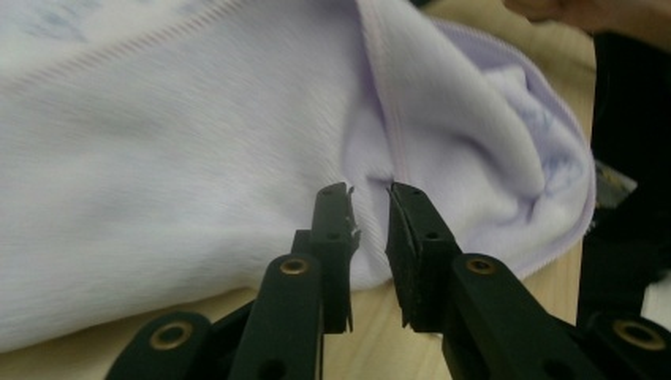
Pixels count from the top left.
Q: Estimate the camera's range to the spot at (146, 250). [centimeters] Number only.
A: 9.9
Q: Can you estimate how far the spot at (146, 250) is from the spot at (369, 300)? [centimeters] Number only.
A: 9.7
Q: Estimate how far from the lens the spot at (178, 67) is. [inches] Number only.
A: 5.0
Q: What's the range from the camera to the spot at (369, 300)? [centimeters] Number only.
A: 15.8
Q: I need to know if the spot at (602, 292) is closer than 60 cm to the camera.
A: yes
